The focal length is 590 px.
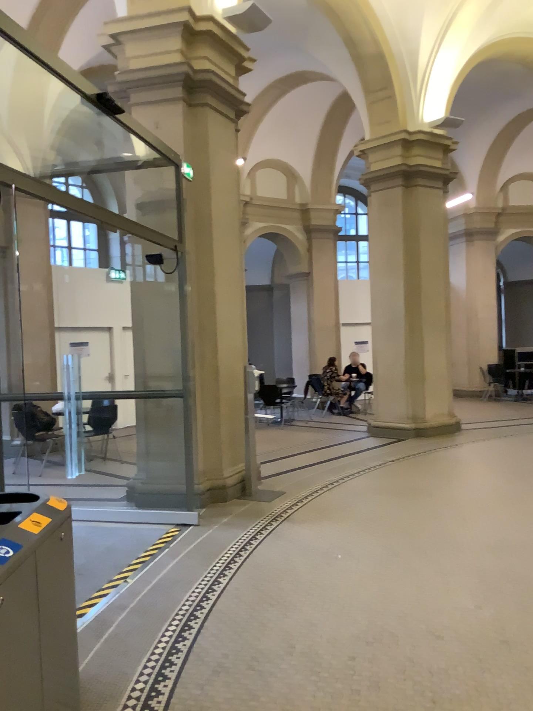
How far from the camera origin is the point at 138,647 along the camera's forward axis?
3053 mm

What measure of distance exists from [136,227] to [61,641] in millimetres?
3215

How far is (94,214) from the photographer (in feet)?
12.8

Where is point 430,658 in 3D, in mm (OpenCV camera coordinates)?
(791, 1481, 2865)

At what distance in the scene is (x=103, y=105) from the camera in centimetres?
395

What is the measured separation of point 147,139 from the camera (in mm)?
4652

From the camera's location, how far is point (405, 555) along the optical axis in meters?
4.20

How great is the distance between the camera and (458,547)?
14.3 ft

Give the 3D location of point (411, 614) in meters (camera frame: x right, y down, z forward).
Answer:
(0.81, 1.47, 3.32)

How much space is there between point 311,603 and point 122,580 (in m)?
1.29

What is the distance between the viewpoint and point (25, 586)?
174 cm

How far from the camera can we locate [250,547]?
14.7 ft

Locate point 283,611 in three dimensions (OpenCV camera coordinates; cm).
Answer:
(9, 148, 339)

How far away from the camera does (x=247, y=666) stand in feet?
9.32
